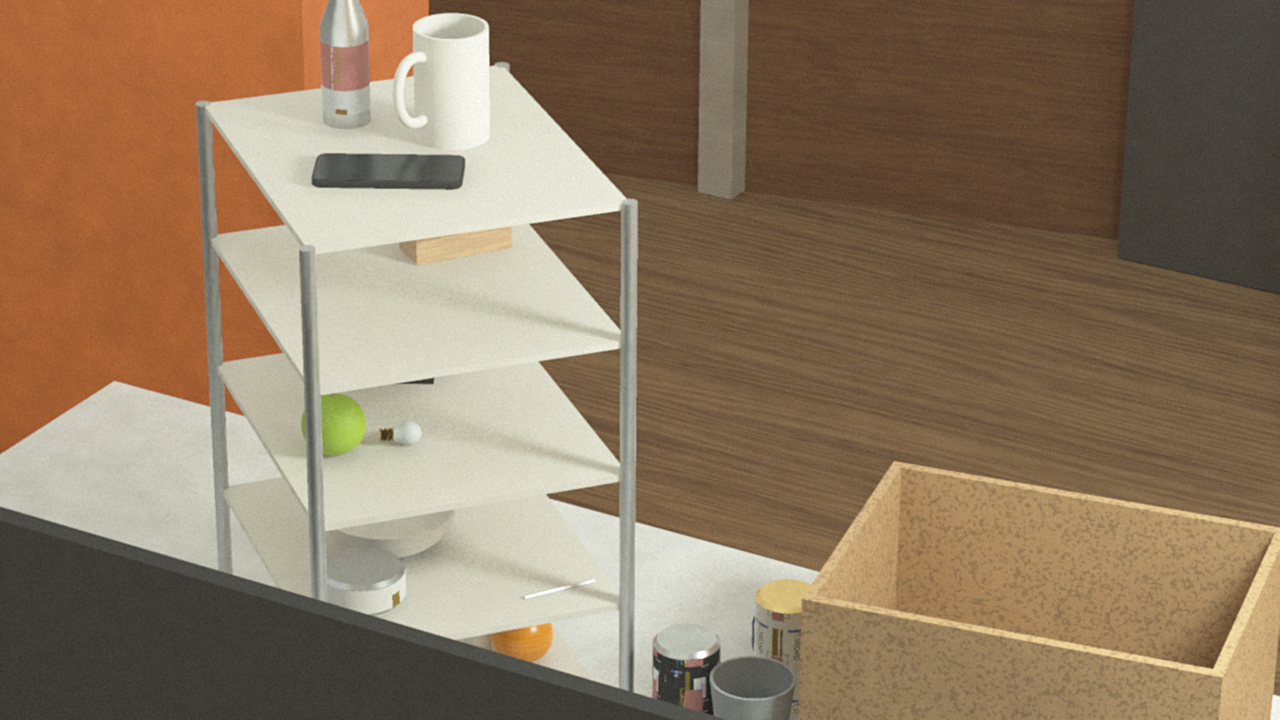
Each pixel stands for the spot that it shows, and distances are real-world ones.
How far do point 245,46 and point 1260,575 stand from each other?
5.200 feet

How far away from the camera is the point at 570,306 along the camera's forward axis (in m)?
3.58

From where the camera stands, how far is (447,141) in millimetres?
3557

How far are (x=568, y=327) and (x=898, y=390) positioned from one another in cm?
266.5

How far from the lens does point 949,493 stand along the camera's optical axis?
3.74m

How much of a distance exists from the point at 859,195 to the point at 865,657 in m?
3.38

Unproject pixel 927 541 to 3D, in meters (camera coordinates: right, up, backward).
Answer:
(0.290, -0.183, -3.768)

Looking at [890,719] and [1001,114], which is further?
[1001,114]

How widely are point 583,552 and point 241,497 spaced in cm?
36.9

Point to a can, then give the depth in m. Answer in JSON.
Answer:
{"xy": [365, 579], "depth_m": 3.604}

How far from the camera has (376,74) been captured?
4.68 metres

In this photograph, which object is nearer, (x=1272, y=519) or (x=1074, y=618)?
(x=1074, y=618)

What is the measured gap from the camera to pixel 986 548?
3747mm

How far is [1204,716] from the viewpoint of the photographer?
3.40 m

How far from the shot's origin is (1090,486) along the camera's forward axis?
585.5 centimetres

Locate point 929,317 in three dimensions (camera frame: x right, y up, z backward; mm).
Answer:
(497, 73, -6411)

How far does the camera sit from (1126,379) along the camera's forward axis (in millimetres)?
6199
